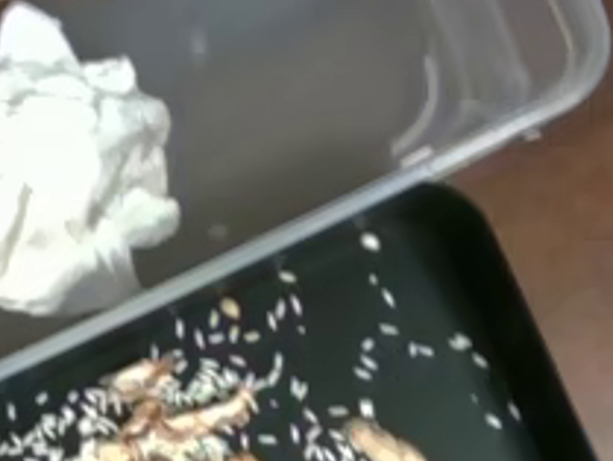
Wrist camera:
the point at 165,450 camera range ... 38 cm
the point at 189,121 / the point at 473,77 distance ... 11 cm
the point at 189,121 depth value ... 39 cm
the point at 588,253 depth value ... 39 cm
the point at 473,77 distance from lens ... 39 cm
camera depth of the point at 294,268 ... 39 cm
